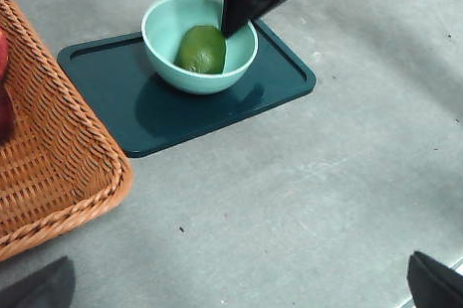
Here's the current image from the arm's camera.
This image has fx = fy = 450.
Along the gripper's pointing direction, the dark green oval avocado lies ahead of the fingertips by 37.4 centimetres.
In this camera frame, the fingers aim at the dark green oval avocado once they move up.
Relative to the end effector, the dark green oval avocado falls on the left.
